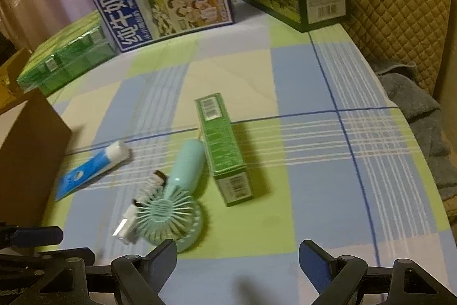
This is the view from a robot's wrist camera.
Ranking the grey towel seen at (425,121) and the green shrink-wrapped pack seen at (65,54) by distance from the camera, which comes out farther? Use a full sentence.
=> In terms of distance to the camera, between the grey towel seen at (425,121) and the green shrink-wrapped pack seen at (65,54) the larger belongs to the grey towel.
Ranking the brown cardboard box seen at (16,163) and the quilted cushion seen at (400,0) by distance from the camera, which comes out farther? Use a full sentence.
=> In terms of distance to the camera, between the brown cardboard box seen at (16,163) and the quilted cushion seen at (400,0) the larger belongs to the quilted cushion.
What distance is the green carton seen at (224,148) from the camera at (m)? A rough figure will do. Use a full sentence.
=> The distance between the lens and the green carton seen at (224,148) is 0.24m.
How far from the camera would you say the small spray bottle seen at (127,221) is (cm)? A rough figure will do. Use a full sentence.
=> The small spray bottle seen at (127,221) lies at roughly 26cm from the camera.
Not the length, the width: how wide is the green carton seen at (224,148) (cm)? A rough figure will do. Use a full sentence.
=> The real width of the green carton seen at (224,148) is roughly 3cm.
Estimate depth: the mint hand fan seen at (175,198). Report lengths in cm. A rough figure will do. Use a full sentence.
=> Along the camera's viewing axis, the mint hand fan seen at (175,198) is 25cm out.
